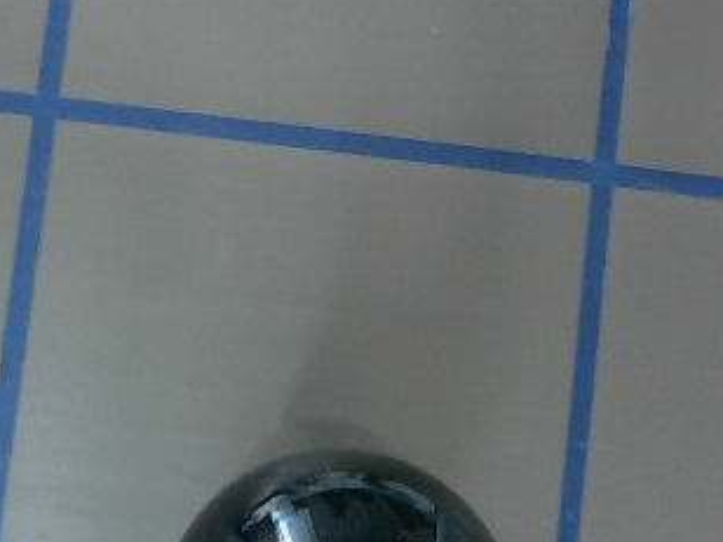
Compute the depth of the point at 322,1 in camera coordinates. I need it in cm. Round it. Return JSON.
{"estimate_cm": 47}

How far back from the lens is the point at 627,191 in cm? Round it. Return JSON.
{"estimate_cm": 48}

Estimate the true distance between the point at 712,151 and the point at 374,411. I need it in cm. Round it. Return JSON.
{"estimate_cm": 19}

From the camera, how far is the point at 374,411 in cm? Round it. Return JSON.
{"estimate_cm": 46}

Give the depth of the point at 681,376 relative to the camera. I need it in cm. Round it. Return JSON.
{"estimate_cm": 48}

